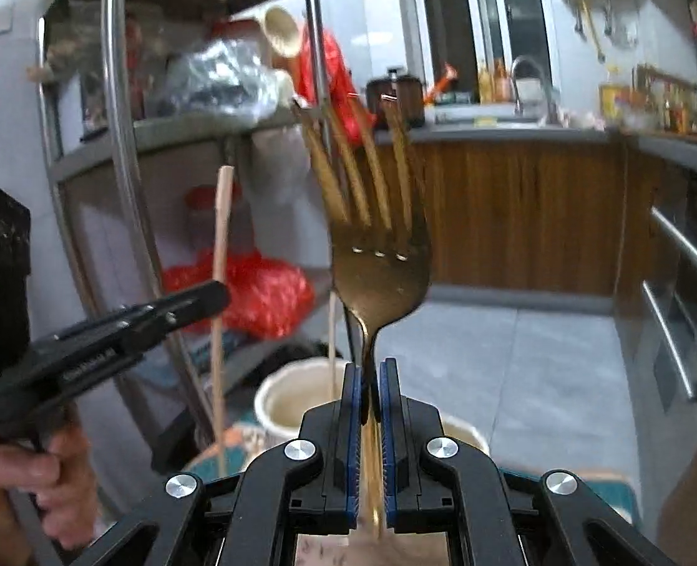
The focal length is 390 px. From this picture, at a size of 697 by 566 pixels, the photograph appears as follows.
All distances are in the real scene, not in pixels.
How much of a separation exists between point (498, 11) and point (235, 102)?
1.891 m

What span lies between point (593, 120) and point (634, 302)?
702 millimetres

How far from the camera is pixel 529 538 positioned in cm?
6.0

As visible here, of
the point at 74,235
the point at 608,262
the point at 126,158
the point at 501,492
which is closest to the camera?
the point at 501,492

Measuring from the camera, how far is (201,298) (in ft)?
0.654

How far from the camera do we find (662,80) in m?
1.068

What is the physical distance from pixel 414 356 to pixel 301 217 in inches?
26.66

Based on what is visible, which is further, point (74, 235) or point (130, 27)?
point (74, 235)

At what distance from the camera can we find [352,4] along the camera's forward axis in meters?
1.624

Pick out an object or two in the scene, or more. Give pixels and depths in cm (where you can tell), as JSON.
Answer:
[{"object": "cream utensil holder", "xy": [297, 399], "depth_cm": 28.4}, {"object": "gold fork", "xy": [379, 237]}, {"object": "metal shelf rack", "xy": [123, 131], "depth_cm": 43.2}]

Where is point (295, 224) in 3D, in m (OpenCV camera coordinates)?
(-0.199, -0.217, 1.419)

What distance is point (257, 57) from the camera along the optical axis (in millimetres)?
628

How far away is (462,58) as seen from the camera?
184.2 cm

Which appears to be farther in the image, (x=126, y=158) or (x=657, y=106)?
(x=657, y=106)

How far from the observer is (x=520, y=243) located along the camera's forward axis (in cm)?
147.1

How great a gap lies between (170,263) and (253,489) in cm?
98.6

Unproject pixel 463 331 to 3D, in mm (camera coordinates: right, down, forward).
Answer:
(469, 201, 1511)

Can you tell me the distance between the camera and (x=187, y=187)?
3.157 ft
